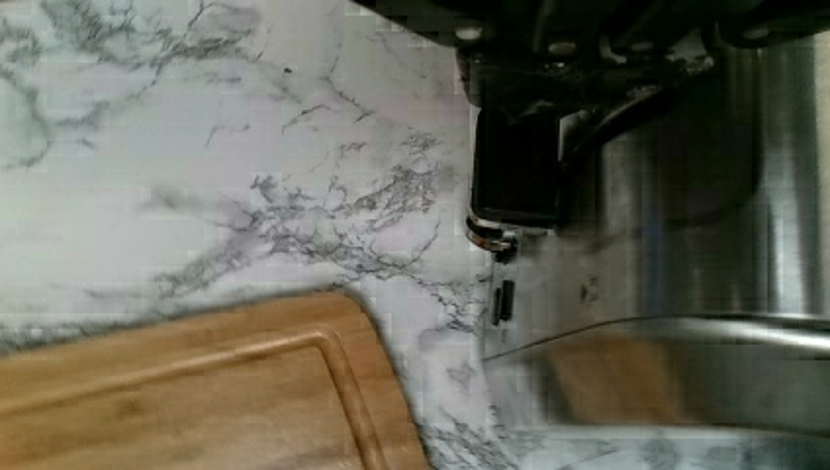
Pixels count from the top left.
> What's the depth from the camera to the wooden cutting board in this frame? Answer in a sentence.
That's 26.1 cm.
